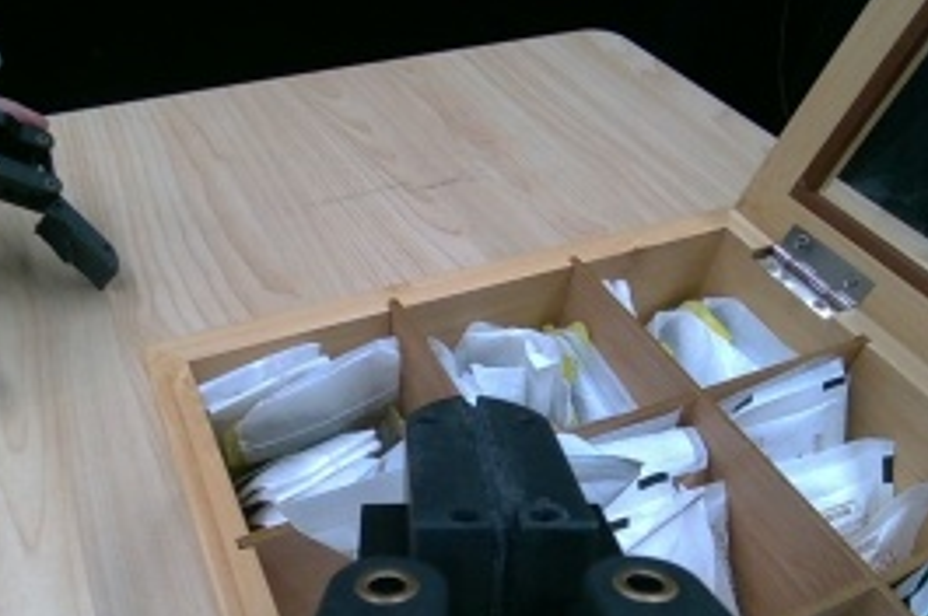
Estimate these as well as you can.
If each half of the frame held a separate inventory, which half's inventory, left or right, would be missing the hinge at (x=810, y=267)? left
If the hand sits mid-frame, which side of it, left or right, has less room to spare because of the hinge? right
